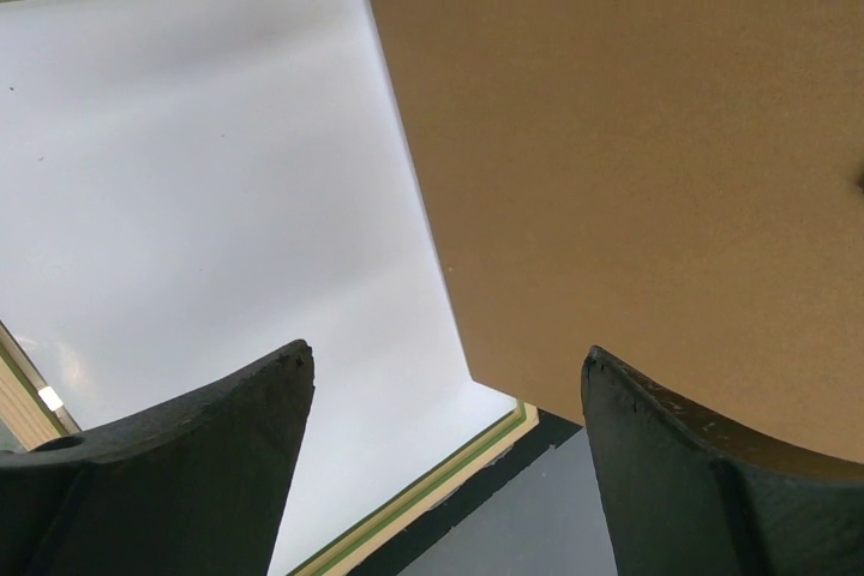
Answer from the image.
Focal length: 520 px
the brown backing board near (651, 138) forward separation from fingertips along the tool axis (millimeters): 125
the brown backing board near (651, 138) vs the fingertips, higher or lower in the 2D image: higher
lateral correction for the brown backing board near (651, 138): right
